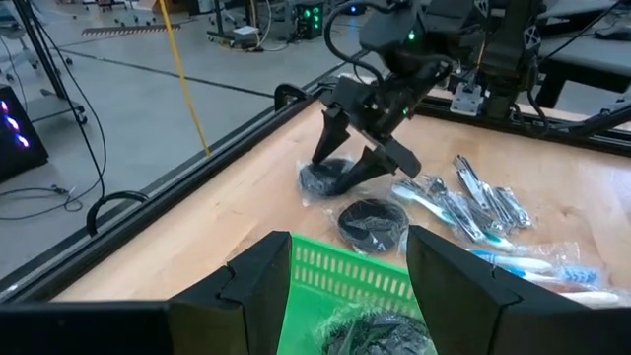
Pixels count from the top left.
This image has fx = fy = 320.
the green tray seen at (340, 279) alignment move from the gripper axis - right: 10 mm and down: 130 mm
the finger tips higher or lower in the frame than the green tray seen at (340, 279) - higher
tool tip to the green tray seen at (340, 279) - 198 mm
